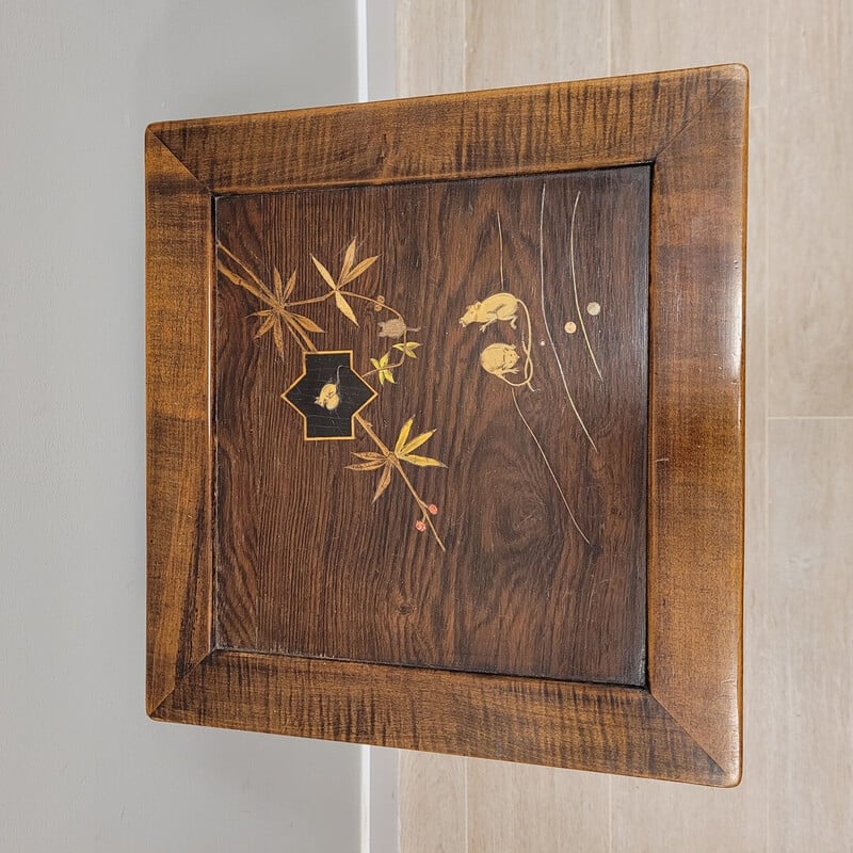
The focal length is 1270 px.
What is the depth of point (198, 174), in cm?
91.1
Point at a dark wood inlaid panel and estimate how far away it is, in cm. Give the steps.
Position in the image: (492, 435)
Endpoints: (436, 665), (440, 183)
Apparent span = sqrt((440 - 436)**2 + (665 - 183)**2) = 482 px
Real span ~ 33.3 cm
Depth = focal length * real span / apparent span = 1270 * 33.3 / 482 = 87.7 cm
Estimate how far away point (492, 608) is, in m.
0.871
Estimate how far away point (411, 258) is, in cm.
88.0
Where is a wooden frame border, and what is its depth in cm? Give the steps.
Position in the image: (678, 422)
Endpoints: (476, 753), (481, 92)
Apparent span = sqrt((481 - 476)**2 + (753 - 92)**2) = 661 px
Real span ~ 44.6 cm
Depth = focal length * real span / apparent span = 1270 * 44.6 / 661 = 85.7 cm
